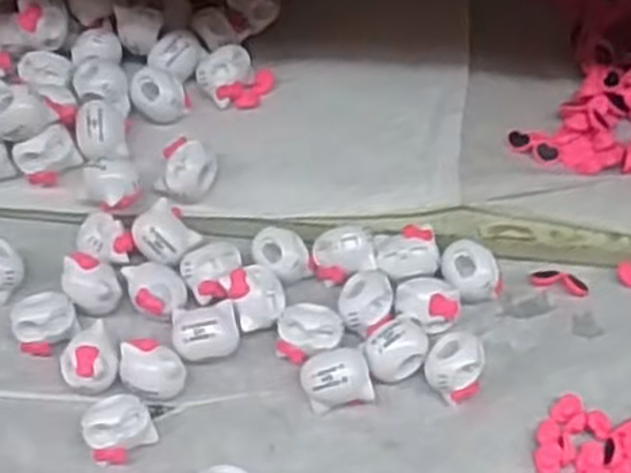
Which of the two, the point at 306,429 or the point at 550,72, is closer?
the point at 306,429

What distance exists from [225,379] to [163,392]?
2.8cm

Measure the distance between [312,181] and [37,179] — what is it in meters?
0.119

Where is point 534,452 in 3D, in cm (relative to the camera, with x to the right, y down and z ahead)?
(8.2, 8.1, 35.6)

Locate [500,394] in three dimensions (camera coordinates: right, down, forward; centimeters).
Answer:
(7.2, 6.1, 37.1)

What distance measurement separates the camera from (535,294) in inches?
15.75

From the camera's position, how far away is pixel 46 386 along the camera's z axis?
0.373 metres

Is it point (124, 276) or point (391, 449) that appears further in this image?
point (124, 276)

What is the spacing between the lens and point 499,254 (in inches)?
15.94

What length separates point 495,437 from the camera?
1.178 ft

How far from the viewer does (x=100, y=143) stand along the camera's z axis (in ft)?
1.348

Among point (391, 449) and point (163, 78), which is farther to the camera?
point (163, 78)

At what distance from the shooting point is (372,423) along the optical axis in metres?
0.362

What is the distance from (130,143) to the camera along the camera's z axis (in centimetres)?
42.7

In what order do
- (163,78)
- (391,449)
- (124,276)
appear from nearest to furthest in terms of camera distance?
(391,449), (124,276), (163,78)

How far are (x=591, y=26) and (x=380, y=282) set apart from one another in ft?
0.565

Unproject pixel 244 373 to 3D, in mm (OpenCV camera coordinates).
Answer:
(-28, 55, 381)

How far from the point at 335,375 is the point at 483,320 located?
2.92 inches

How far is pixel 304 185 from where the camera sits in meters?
0.419

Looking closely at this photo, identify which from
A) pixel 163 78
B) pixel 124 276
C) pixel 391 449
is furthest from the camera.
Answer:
pixel 163 78

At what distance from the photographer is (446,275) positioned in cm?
39.3

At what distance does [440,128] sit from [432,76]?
0.034 metres

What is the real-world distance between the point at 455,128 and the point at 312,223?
7.5cm
